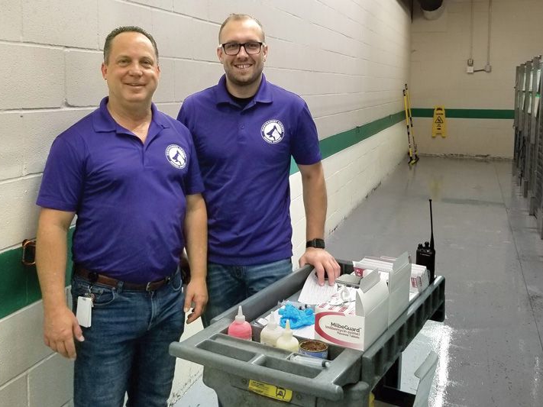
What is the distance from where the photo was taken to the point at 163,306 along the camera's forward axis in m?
1.87

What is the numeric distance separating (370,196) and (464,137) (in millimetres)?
5105

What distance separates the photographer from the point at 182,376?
277cm

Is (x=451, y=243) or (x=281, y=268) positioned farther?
(x=451, y=243)

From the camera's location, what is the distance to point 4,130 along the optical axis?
169 cm

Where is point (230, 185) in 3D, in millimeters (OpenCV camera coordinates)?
(-152, -65, 2127)

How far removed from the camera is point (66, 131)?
1.71 meters

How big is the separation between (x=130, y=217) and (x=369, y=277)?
731 mm

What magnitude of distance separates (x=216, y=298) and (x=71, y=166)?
826 mm

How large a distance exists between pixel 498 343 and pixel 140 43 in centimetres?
280

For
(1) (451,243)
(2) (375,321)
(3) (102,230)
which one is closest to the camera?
(2) (375,321)

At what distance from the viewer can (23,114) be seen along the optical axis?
1.76m

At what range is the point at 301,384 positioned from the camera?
1211 mm

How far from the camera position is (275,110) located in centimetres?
219

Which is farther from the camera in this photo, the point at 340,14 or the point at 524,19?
the point at 524,19

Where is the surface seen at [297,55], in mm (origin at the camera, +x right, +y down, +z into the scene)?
(197, -1124, 4383)

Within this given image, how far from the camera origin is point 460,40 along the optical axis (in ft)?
39.1

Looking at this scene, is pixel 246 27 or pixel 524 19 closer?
pixel 246 27

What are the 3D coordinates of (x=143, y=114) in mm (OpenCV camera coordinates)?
(-406, -282, 1828)

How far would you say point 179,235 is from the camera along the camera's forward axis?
74.4 inches

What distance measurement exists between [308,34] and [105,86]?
9.34 ft

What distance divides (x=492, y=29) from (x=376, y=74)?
4.63m

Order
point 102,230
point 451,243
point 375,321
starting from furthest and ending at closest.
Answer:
point 451,243
point 102,230
point 375,321
